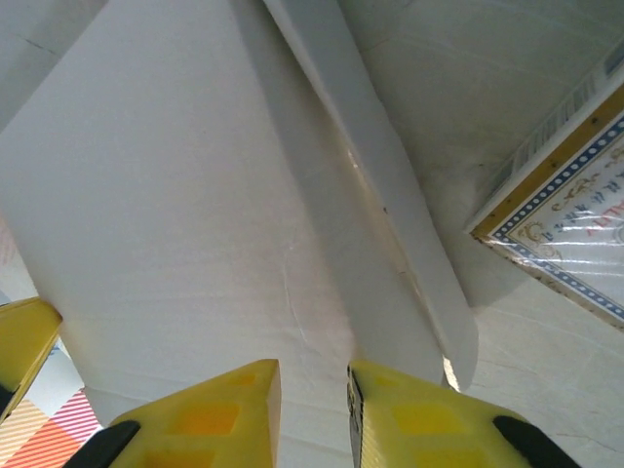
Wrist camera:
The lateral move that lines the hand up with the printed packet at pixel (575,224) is 5.4 centimetres right.
